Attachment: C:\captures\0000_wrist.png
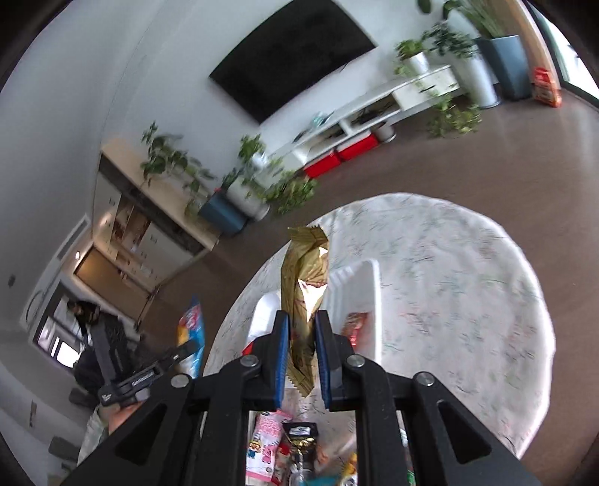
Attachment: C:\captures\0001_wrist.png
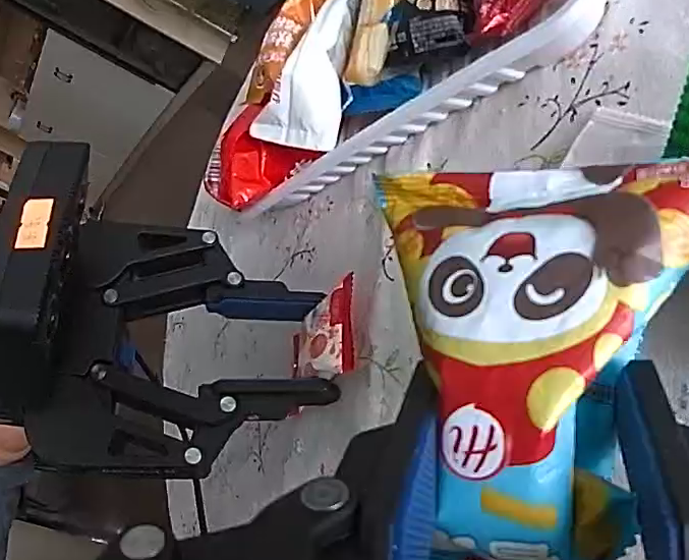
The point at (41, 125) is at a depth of 4.09 m.
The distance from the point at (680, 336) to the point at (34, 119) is 4.71 m.
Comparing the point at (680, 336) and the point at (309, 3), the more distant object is the point at (309, 3).
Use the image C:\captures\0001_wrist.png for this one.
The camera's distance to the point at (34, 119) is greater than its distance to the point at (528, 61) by 3.82 m.
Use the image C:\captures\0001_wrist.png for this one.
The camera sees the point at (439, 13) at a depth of 0.26 m.
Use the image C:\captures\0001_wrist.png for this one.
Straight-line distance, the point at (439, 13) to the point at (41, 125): 4.56 m.
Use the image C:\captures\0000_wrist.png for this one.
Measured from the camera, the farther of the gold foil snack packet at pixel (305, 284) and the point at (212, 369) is the point at (212, 369).
